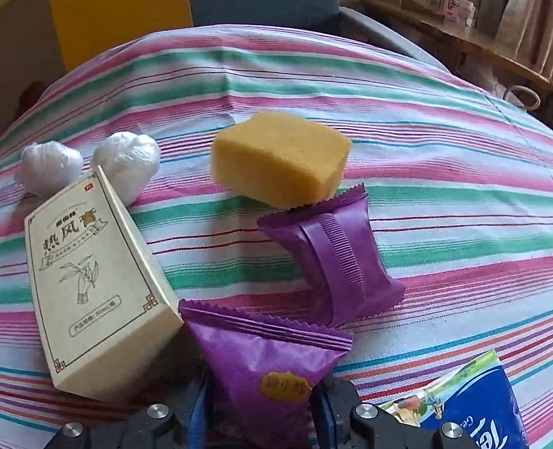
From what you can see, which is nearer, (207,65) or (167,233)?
(167,233)

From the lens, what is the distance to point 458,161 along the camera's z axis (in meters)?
0.198

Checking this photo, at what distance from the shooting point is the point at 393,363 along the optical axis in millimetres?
112

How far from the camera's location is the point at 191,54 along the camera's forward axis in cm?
23.9

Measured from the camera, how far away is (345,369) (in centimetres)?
11.1

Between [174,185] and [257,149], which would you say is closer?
[257,149]

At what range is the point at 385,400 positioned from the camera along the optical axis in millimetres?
101

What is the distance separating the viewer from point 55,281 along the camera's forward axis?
8.6 cm

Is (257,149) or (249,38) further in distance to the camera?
(249,38)

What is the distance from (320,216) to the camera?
0.395ft

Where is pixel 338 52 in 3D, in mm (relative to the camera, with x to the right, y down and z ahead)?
(68, -191, 273)

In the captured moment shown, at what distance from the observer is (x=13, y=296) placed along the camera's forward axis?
5.19 inches

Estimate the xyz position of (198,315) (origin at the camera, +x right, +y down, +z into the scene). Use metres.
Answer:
(-0.026, 0.030, 0.090)

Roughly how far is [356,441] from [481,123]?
321 mm

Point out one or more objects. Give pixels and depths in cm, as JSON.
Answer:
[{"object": "purple snack packet", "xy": [263, 355], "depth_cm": 8.4}, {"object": "cream box", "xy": [98, 281], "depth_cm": 8.6}, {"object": "blue tissue pack", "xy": [470, 408], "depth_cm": 7.4}, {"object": "yellow sponge", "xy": [280, 156], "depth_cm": 13.0}]

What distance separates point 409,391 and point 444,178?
0.149 m

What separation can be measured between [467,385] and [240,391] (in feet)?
0.284

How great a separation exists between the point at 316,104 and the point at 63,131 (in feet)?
0.832
